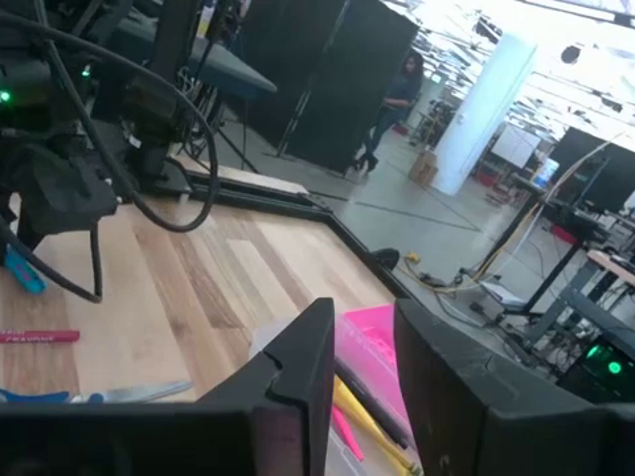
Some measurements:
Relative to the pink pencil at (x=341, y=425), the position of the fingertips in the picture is higher.
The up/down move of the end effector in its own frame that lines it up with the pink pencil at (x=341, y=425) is 0.242 meters down.
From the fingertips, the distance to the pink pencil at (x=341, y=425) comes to 0.323 meters.
